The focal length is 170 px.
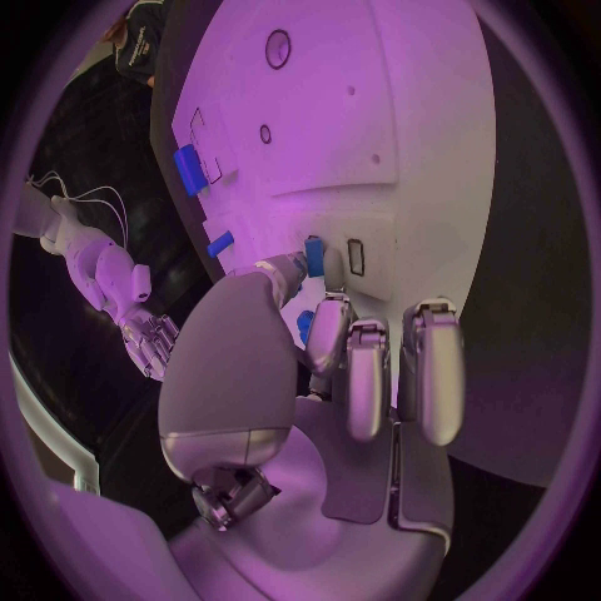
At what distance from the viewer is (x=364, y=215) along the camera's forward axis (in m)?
0.098

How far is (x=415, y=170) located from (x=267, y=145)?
0.105m

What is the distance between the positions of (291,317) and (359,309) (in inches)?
5.16

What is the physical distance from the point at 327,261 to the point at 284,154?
0.071 meters

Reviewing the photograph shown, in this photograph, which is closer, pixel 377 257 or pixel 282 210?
pixel 377 257

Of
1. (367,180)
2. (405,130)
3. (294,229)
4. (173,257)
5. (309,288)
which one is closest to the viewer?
(405,130)

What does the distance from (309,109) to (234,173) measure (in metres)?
0.119

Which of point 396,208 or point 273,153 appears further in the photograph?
point 273,153

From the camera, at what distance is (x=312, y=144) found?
9.0cm

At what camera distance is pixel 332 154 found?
86mm

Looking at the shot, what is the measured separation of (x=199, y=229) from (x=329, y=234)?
0.379 m

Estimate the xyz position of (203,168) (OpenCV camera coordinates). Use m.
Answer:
(-0.131, -0.140, 0.176)

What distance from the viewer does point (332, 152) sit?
0.085m

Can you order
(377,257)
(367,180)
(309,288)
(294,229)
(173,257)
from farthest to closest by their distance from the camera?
1. (173,257)
2. (309,288)
3. (294,229)
4. (377,257)
5. (367,180)

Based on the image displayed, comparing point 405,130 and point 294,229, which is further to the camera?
point 294,229

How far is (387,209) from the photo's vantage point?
0.091 m

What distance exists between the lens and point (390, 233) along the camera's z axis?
9.3 centimetres

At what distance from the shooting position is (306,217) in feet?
0.417

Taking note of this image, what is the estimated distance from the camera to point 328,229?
0.394 ft

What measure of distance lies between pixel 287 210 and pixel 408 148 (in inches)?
4.14

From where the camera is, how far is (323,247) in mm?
132

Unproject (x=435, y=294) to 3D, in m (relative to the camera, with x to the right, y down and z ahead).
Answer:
(0.089, -0.003, 0.094)

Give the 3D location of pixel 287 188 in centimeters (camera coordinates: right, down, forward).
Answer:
(-1.2, -7.0, 12.2)
